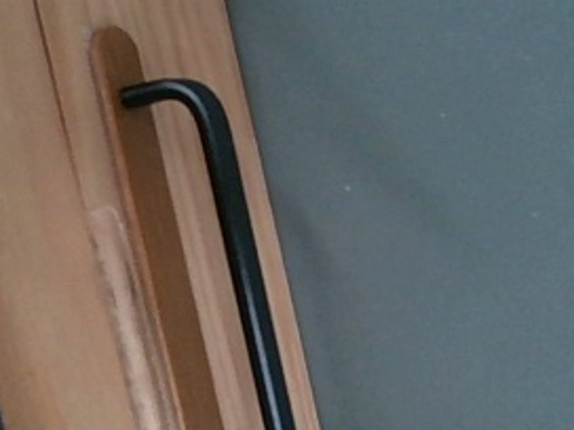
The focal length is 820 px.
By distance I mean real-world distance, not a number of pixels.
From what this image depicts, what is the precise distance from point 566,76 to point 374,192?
3.72 inches

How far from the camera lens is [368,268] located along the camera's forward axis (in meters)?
0.393

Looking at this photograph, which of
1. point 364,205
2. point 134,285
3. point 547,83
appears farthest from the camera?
point 364,205

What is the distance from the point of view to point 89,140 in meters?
0.225

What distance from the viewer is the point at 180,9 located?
1.006 feet

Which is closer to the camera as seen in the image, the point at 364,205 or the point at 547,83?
the point at 547,83

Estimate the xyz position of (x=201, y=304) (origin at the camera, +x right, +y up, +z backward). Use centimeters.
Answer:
(-3.0, -3.1, -27.9)

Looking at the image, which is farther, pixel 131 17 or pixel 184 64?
pixel 184 64

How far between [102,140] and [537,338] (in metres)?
0.232

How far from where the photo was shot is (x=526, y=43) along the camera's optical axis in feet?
1.167

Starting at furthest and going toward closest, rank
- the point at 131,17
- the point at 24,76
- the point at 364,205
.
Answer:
1. the point at 364,205
2. the point at 131,17
3. the point at 24,76

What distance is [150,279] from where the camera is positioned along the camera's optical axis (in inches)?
9.75

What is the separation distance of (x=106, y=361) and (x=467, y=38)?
0.224 meters

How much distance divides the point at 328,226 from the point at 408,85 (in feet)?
0.248

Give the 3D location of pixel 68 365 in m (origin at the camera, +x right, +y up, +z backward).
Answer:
(-0.056, -0.038, -0.201)

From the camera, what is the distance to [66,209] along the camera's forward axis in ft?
0.689

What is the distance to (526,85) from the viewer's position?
0.359m

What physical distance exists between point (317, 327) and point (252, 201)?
0.081 meters

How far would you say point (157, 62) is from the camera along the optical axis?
278 millimetres

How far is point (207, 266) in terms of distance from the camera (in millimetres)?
287

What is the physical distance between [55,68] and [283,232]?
202 millimetres

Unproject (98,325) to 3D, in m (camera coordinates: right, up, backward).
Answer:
(-0.052, -0.030, -0.217)
